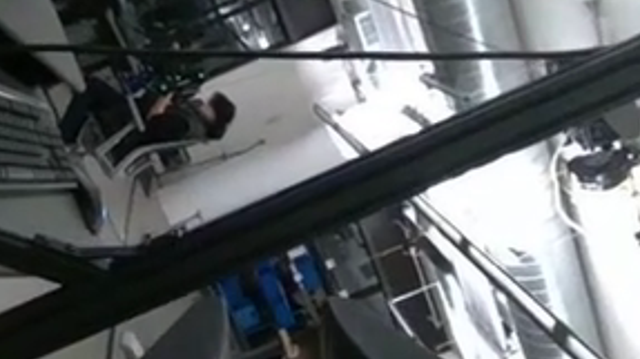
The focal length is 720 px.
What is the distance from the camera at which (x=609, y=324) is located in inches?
191.75

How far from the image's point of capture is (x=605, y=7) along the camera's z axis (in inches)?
159.96

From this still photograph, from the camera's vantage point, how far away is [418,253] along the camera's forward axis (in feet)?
17.652

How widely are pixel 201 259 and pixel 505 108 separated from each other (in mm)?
247

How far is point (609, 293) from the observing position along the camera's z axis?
481.6cm

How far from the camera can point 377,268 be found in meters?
5.355

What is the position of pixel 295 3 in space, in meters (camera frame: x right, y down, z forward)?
(-0.193, -1.236, 5.173)

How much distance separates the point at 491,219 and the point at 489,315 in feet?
2.389

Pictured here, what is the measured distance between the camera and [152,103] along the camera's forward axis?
4733 millimetres

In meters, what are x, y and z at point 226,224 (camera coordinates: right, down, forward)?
(-0.071, 0.033, 0.532)

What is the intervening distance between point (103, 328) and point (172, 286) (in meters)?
0.063

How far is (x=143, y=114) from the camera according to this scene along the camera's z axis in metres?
4.713

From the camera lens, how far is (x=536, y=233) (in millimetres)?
4825

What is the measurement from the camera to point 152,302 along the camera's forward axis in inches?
20.61

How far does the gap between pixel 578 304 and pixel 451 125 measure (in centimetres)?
467.0

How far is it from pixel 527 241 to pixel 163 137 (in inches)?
96.48

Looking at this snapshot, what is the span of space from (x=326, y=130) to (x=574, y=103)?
4710mm

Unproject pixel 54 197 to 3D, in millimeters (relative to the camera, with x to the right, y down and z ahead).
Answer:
(-408, 27, 1064)
